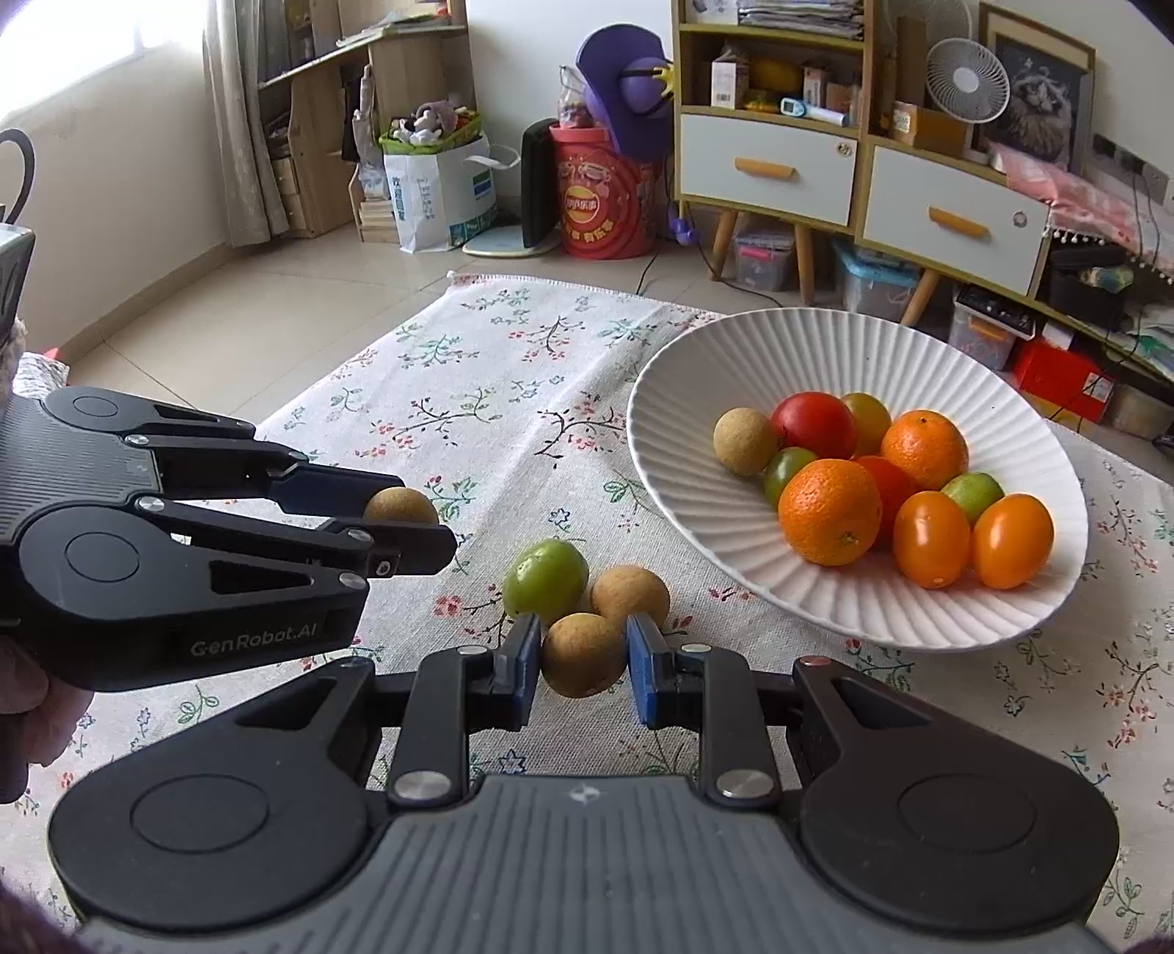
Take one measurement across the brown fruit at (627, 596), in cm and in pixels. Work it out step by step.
True size ≈ 2.7 cm
Edge pixels: (589, 596), (670, 596)
Apparent size = 670 - 589 = 81 px
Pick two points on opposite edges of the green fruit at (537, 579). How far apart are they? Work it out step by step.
True size ≈ 2.9 cm
Edge pixels: (505, 573), (586, 589)
Apparent size = √((586 - 505)² + (589 - 573)²) = 83 px
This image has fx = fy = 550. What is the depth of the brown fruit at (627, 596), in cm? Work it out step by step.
Depth = focal length · true size / apparent size = 550 · 2.7 / 81 = 18.3 cm
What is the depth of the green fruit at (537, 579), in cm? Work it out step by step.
Depth = focal length · true size / apparent size = 550 · 2.9 / 83 = 19.2 cm
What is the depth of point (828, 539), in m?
0.162
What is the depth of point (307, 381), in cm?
98.0
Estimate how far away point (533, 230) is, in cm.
123.3
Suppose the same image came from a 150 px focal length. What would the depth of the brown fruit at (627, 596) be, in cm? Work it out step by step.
Depth = focal length · true size / apparent size = 150 · 2.7 / 81 = 5.0 cm
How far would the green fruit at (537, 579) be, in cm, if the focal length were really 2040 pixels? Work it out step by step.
Depth = focal length · true size / apparent size = 2040 · 2.9 / 83 = 71.3 cm
